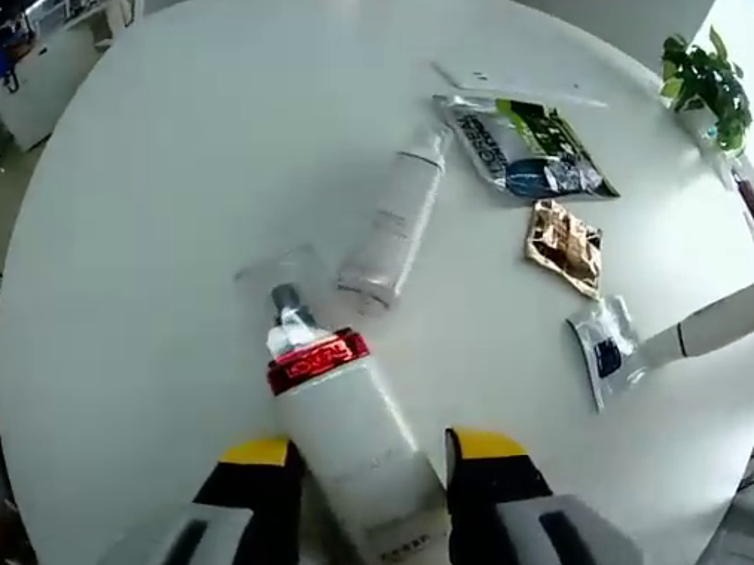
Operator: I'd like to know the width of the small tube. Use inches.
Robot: 0.9 in.
